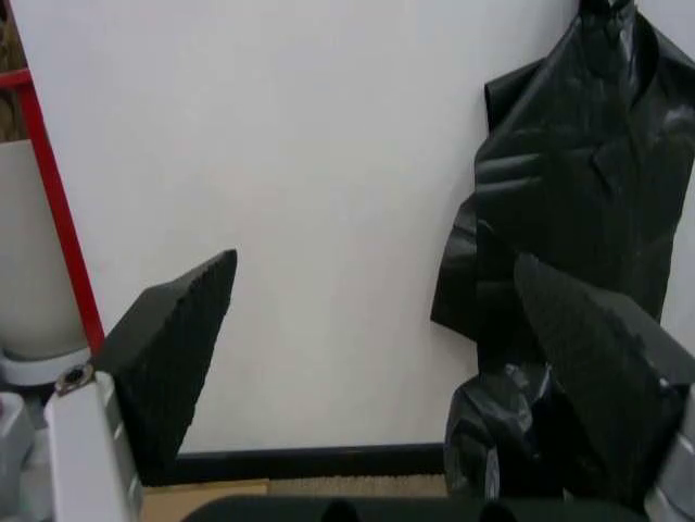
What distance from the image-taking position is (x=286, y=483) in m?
0.659

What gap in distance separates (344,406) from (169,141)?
433mm

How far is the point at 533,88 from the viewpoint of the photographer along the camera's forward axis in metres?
0.442

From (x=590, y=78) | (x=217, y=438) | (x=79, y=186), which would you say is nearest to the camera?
(x=590, y=78)

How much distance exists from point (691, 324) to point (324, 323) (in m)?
0.618

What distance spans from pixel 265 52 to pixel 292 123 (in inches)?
3.07

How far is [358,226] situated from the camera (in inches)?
21.62

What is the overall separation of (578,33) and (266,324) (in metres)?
0.529

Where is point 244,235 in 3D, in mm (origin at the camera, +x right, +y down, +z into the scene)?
(-154, -34, 551)

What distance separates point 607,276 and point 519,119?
22.1cm

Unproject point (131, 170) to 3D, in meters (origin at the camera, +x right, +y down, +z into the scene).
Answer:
(-0.314, -0.105, 0.522)

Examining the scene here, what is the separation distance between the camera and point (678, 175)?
1.544ft

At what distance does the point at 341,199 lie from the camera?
53.8 centimetres

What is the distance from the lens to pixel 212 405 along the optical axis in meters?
0.636

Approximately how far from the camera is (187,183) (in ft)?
1.734

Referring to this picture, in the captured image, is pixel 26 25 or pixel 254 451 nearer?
pixel 26 25

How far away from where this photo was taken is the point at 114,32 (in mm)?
473

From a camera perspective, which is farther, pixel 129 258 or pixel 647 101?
pixel 129 258

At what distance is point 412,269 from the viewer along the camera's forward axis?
0.568m

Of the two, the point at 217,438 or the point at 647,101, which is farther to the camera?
the point at 217,438

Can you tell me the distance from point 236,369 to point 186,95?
340 millimetres

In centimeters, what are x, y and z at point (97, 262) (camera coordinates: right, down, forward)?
(-39.2, -0.2, 56.0)

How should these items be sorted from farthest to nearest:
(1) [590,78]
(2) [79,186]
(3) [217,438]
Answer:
(3) [217,438]
(2) [79,186]
(1) [590,78]
